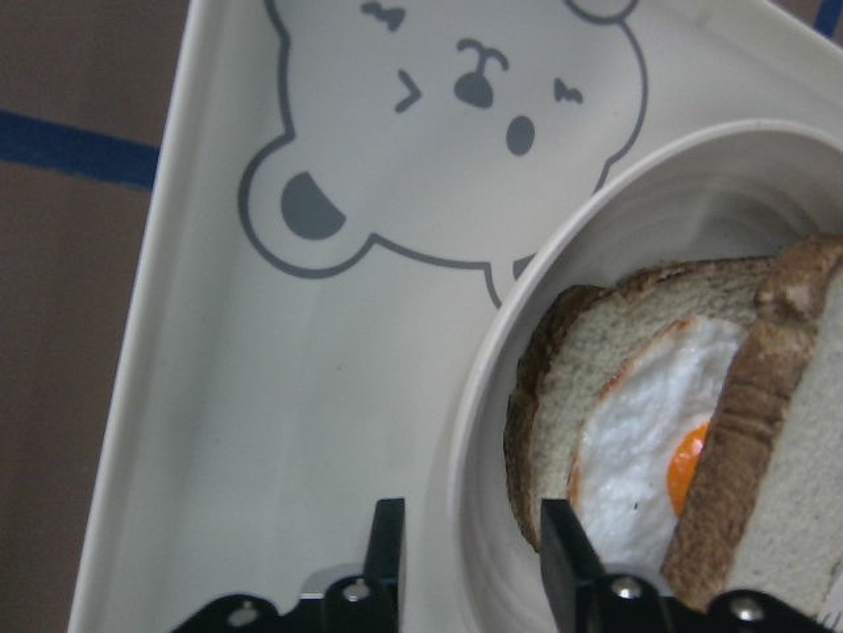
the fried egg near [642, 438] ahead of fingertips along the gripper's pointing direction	1.5 centimeters.
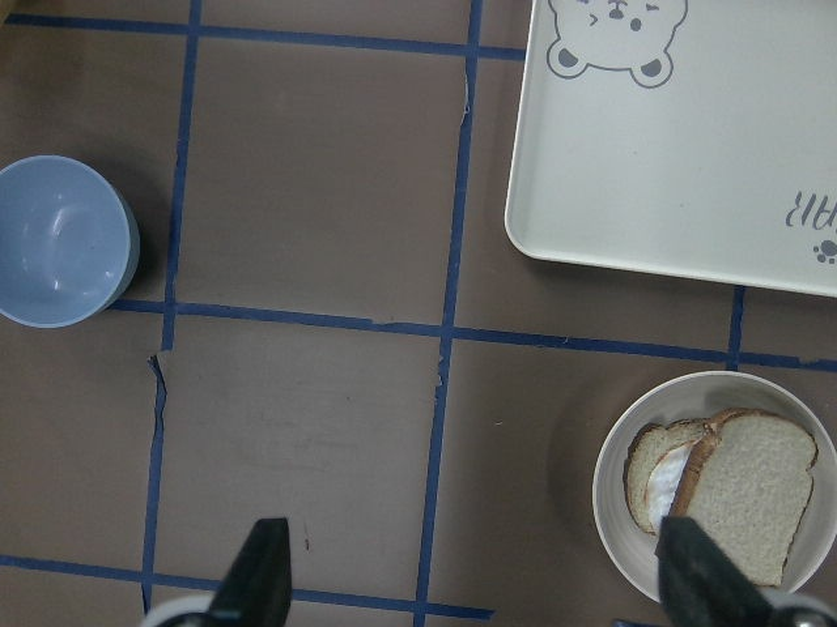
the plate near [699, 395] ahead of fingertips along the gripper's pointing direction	34.2 centimeters.
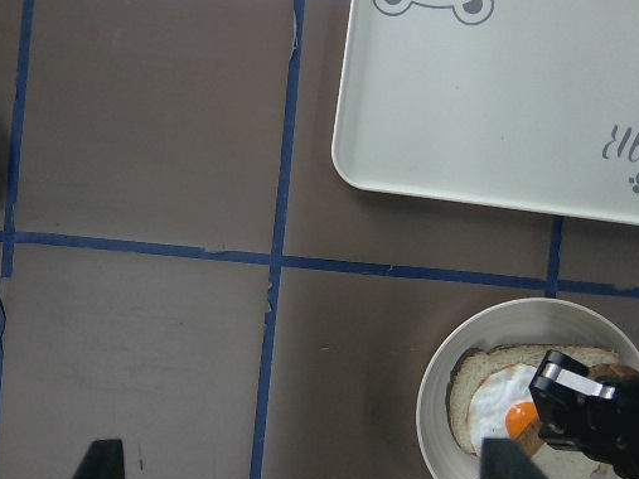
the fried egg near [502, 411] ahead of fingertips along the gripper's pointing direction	31.6 centimeters.
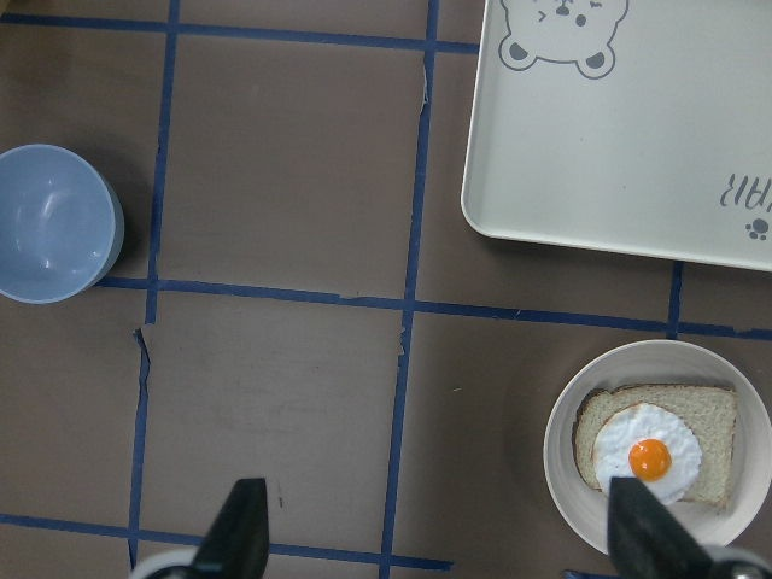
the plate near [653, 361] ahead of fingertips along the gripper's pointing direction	33.7 centimeters.
